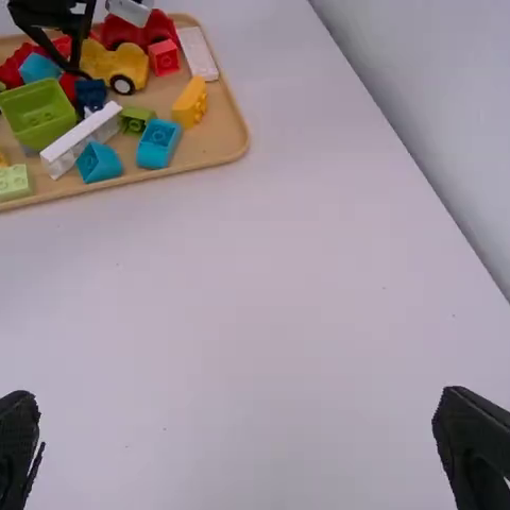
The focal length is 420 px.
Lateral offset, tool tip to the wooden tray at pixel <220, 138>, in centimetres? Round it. left 2 centimetres
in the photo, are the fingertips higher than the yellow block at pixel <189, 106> no
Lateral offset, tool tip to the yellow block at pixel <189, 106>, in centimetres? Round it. left 5 centimetres
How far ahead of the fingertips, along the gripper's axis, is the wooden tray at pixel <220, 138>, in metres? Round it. 0.42 metres
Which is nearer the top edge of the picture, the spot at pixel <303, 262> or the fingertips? the spot at pixel <303, 262>
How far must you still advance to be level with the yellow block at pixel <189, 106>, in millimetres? 410 millimetres
